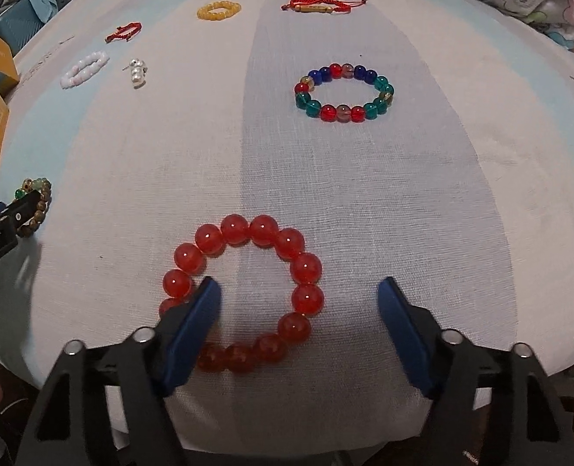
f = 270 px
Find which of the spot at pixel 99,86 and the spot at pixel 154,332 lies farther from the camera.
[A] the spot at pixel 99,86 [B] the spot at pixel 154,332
A

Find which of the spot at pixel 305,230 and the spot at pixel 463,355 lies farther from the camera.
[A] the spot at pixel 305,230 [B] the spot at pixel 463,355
A

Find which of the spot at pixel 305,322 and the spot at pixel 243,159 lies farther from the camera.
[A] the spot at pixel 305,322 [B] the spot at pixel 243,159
B

